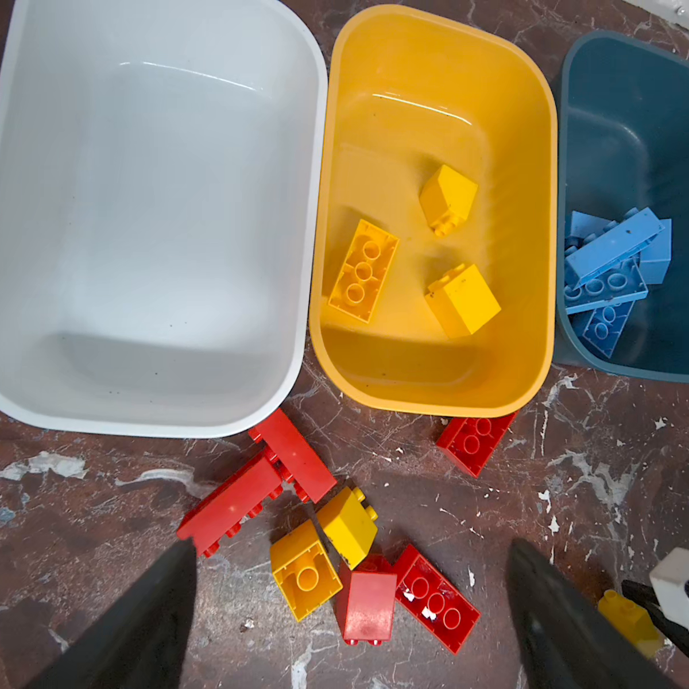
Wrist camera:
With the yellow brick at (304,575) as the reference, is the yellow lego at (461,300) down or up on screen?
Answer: up
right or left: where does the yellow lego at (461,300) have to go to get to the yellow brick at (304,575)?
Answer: left
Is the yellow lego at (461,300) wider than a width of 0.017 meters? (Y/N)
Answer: Y
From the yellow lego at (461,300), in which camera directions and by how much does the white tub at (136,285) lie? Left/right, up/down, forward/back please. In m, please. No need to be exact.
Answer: 0.22 meters left, 0.01 meters up, 0.02 meters back
